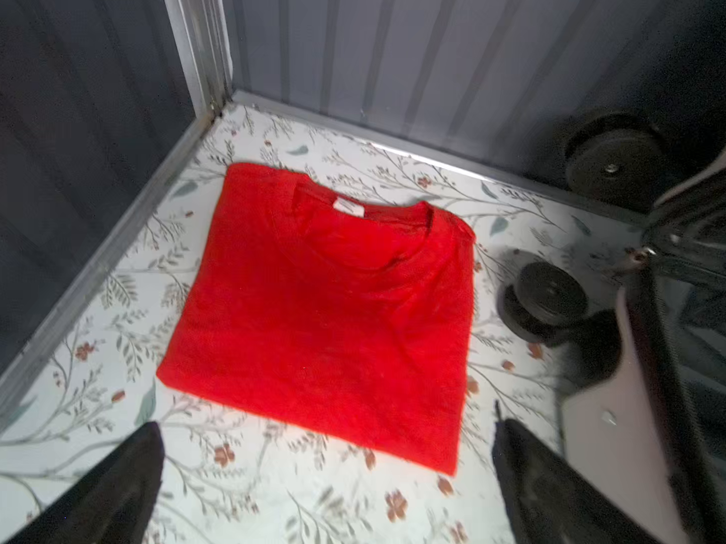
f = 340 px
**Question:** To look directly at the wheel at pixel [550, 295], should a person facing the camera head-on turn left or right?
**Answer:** left

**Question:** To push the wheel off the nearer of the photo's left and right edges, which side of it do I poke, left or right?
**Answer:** left

